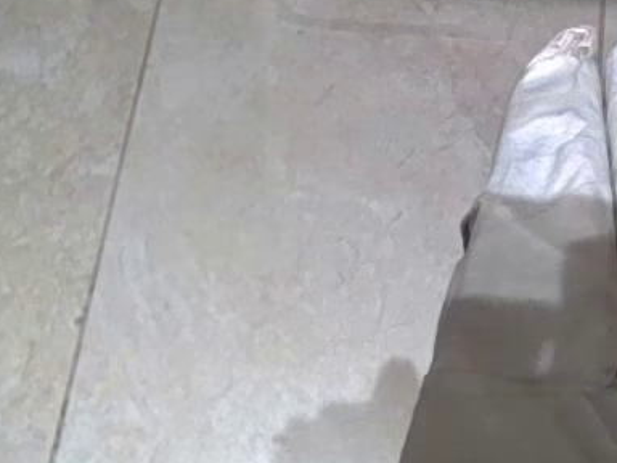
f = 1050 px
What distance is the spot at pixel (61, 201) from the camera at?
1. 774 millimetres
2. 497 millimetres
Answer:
1.
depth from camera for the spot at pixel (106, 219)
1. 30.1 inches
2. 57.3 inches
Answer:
1.
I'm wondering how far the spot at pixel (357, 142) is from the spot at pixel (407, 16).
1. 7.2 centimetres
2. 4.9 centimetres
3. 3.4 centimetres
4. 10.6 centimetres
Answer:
4.
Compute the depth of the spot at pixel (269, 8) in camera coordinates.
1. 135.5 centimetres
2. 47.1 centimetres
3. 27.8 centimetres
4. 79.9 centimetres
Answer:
4.
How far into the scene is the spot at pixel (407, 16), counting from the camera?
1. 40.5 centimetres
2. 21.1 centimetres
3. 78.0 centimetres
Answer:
3.
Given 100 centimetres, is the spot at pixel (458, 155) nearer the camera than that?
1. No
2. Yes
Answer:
2.
